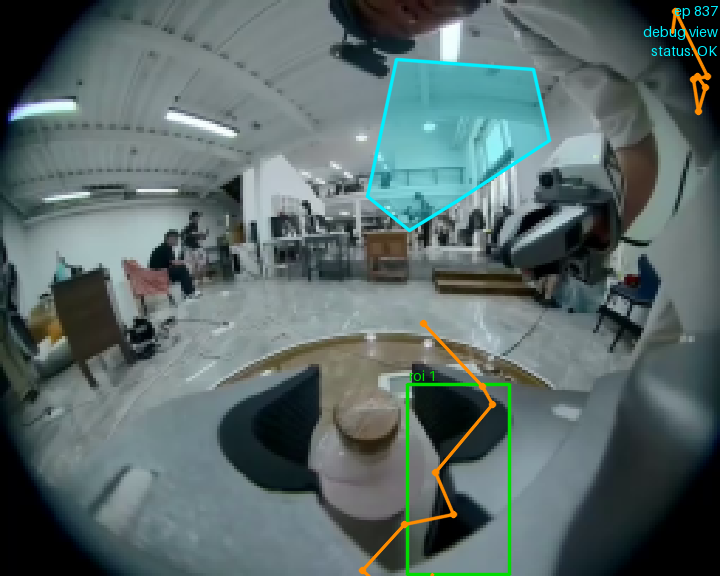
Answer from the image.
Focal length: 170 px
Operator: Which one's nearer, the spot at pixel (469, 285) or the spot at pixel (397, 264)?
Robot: The spot at pixel (469, 285).
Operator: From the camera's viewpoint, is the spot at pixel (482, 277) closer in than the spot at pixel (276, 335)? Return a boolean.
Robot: False
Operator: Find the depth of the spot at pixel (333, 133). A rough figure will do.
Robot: Approximately 2.4m.
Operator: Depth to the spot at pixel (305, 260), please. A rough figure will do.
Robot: Approximately 2.9m.
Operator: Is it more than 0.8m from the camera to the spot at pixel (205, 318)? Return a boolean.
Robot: True
